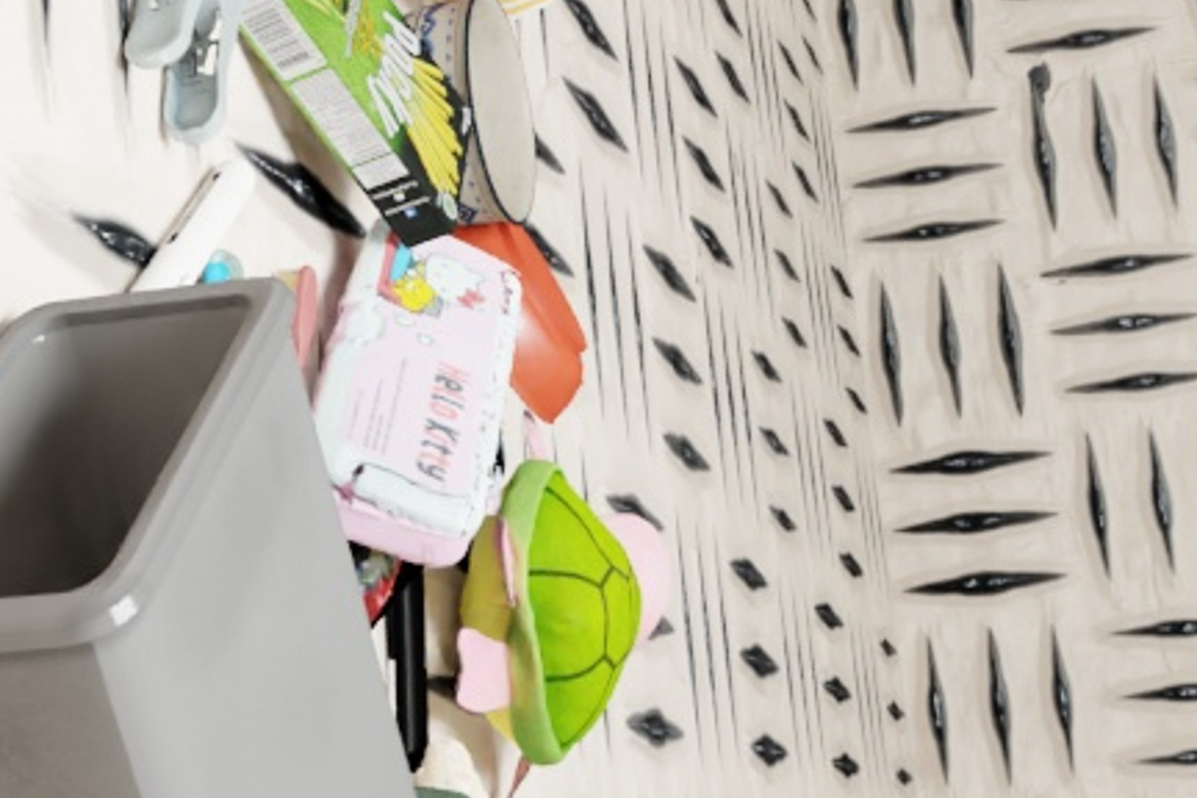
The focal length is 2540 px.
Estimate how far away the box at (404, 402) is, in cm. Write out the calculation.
Edges: (444, 237), (395, 560)
Actual size ≈ 13.6 cm
Apparent size = √((444 − 395)² + (560 − 237)²) = 327 px
Depth = focal length × actual size ÷ apparent size = 2540 × 13.6 ÷ 327 = 105.6 cm
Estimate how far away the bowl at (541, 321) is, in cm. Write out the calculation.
Edges: (478, 223), (556, 422)
Actual size ≈ 10.6 cm
Apparent size = √((556 − 478)² + (422 − 223)²) = 214 px
Depth = focal length × actual size ÷ apparent size = 2540 × 10.6 ÷ 214 = 125.8 cm
